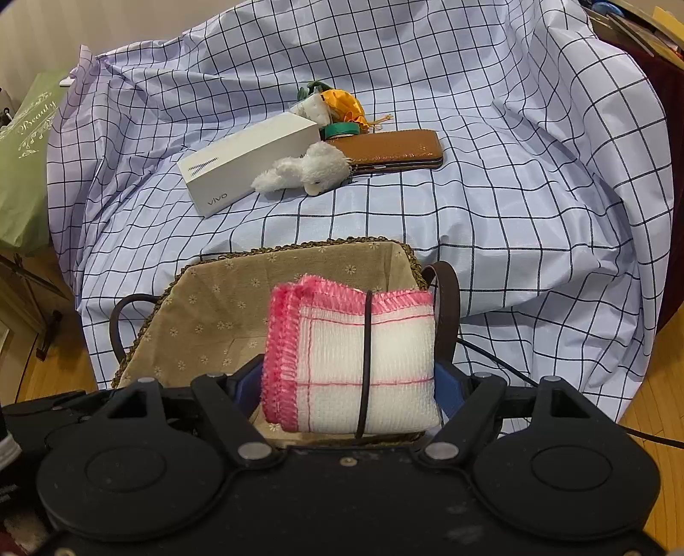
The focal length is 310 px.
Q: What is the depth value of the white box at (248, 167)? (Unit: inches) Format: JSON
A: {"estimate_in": 14.3}
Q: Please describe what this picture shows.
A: A black gripper holds a folded cloth over a fabric-lined basket, with a box and several small items resting behind it on a checked sheet.
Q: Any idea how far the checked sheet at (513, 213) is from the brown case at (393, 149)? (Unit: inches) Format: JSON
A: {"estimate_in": 6.3}
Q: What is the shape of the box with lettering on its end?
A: Long and rectangular
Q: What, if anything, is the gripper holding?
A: A folded white cloth with pink edges
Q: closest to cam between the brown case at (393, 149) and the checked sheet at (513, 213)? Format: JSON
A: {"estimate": "checked sheet"}
